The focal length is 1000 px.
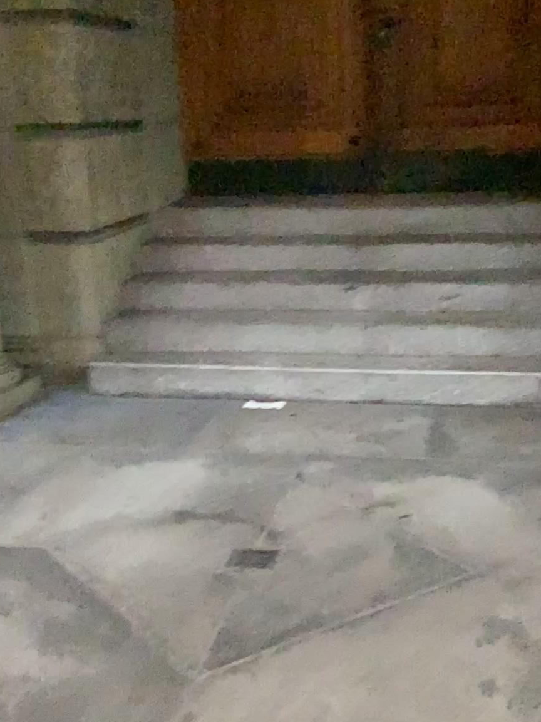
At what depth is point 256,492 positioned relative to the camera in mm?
3703

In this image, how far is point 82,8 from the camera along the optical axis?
16.0 ft

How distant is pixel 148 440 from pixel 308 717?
2.14 metres

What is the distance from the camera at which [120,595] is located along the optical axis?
2933 mm

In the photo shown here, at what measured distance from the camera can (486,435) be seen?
166 inches

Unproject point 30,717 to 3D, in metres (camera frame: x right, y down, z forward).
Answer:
(-0.57, 0.85, 2.33)

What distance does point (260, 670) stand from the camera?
251 centimetres

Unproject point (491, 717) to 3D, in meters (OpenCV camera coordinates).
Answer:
(0.51, 0.83, 2.27)

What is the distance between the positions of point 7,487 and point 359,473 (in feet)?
4.47

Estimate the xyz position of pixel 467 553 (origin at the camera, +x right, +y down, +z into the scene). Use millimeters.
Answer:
(629, 613, 3139)

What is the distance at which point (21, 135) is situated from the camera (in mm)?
4932

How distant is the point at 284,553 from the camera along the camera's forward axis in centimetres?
318

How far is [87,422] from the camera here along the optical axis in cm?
455

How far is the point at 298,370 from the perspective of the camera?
193 inches
